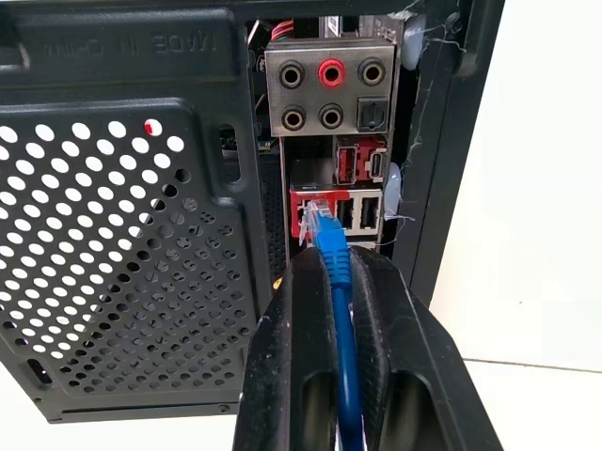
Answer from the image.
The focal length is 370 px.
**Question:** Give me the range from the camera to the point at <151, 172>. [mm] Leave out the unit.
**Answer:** 115

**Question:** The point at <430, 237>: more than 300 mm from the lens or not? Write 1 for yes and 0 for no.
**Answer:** 0

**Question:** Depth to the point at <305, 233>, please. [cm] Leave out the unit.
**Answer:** 13.3

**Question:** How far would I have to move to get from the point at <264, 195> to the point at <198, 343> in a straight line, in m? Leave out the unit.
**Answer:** 0.079

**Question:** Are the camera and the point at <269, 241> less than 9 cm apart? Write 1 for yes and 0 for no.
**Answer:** 0

